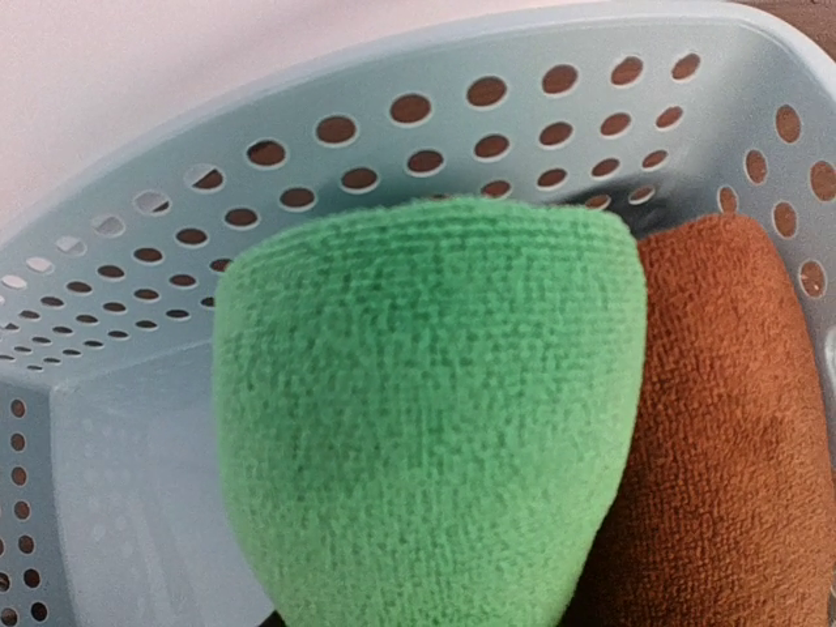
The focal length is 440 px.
In a straight line, how far is the green towel at 427,362 from the fingertips?
[A] 6.2 cm [B] 3.5 cm [C] 2.0 cm [D] 1.1 cm
Answer: A
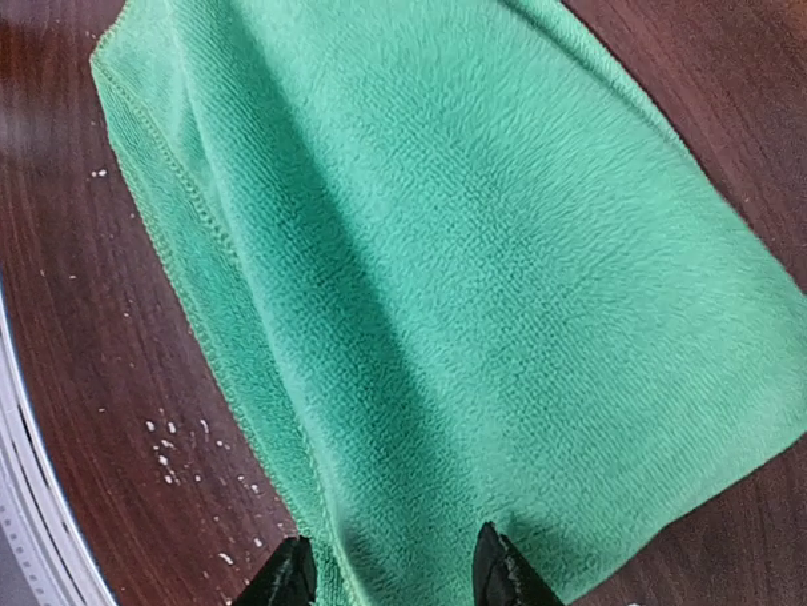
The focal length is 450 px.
In a straight line, how far is the bright green terry towel at 477,300 from the fingertips?
[A] 6.6 cm [B] 3.8 cm [C] 11.4 cm
Answer: A
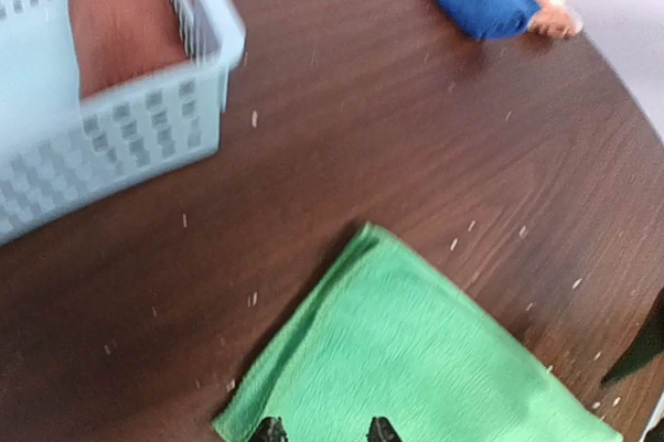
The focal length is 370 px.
In a straight line, how far is the green cloth at 385,341 from the fingertips?
[A] 19.7 cm [B] 58.3 cm [C] 33.9 cm [D] 11.5 cm
Answer: D
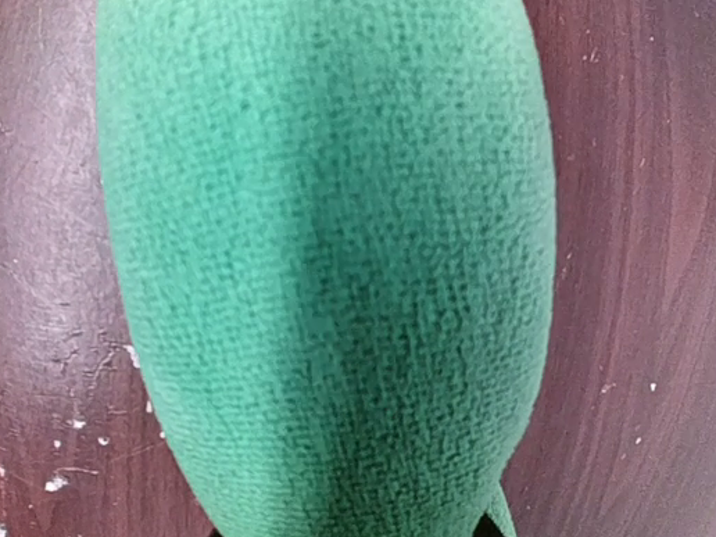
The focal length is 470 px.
In a straight line, how far is the green cloth at 326,149 from the fingertips?
[A] 8.0 cm [B] 4.4 cm
Answer: A
